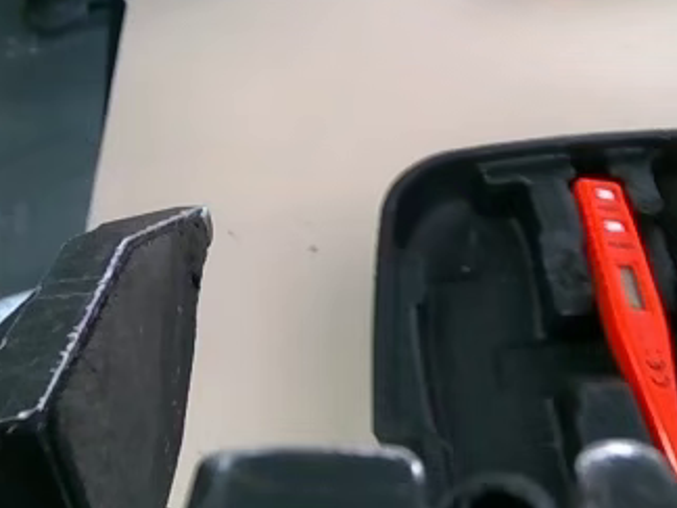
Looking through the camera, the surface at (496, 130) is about 32.4 cm away.
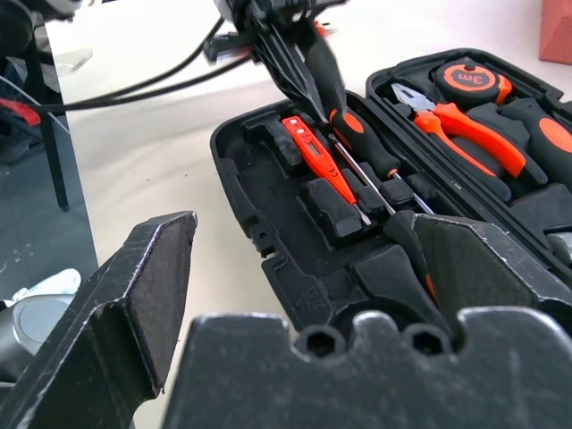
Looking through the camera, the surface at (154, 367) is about 6.6 cm away.
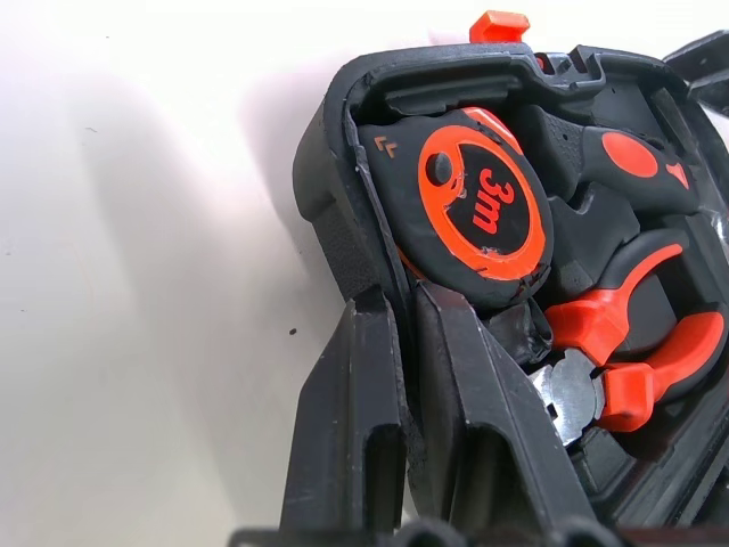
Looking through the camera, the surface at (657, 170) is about 17.3 cm away.
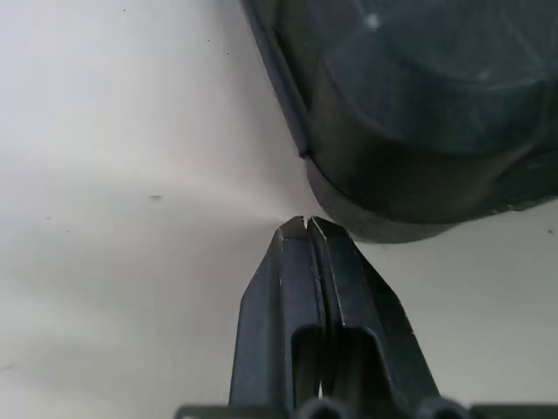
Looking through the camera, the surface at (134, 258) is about 9.8 cm away.
